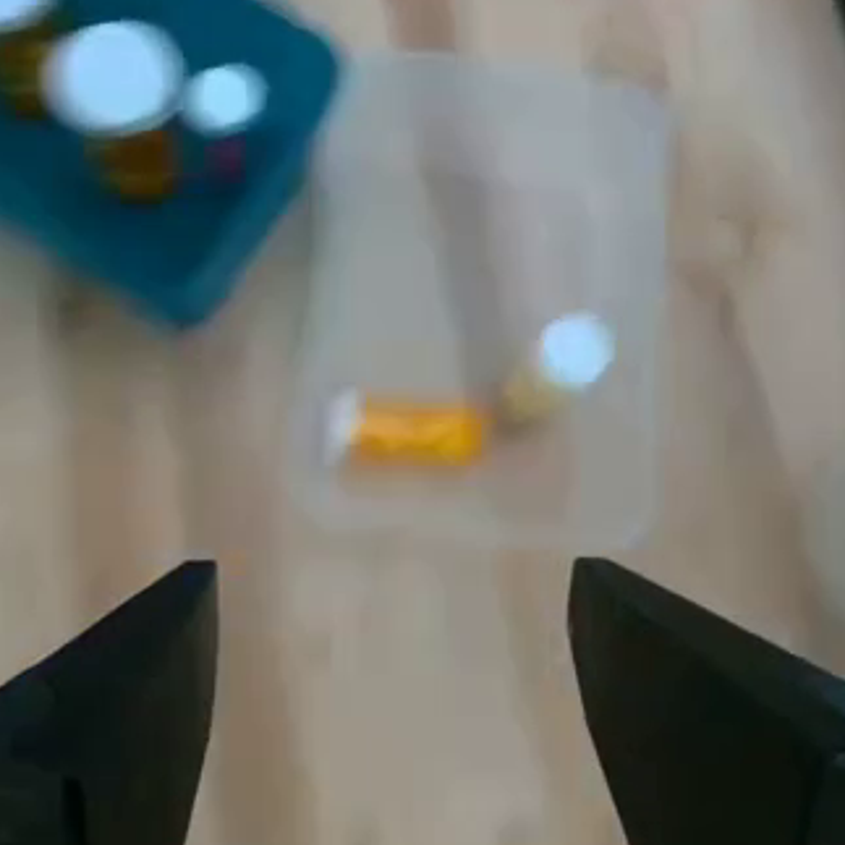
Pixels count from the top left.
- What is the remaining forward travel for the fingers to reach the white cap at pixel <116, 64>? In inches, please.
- Roughly 9.9 in.
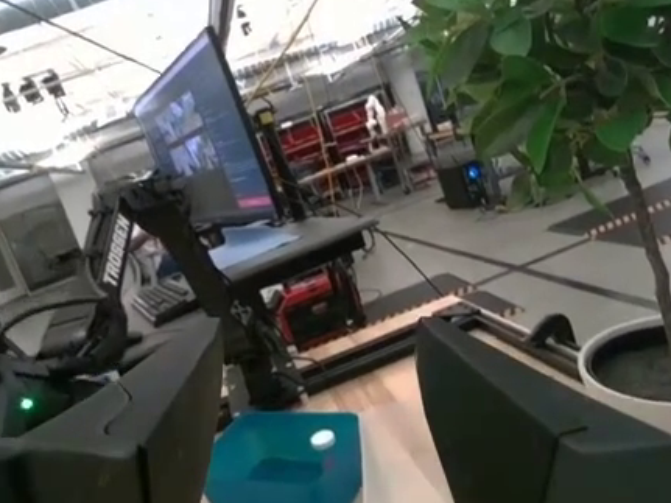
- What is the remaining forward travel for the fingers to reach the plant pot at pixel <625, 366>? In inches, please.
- Roughly 10.2 in.
